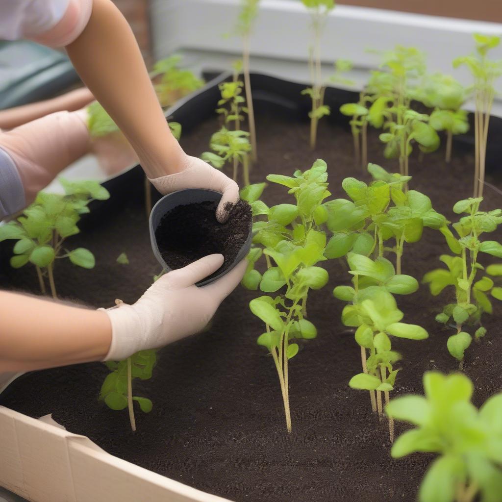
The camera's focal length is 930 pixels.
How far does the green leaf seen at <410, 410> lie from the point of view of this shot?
0.697 m

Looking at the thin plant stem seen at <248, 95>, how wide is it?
0.007 m

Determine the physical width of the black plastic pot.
0.111 m

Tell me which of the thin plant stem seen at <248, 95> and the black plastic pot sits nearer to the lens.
the black plastic pot

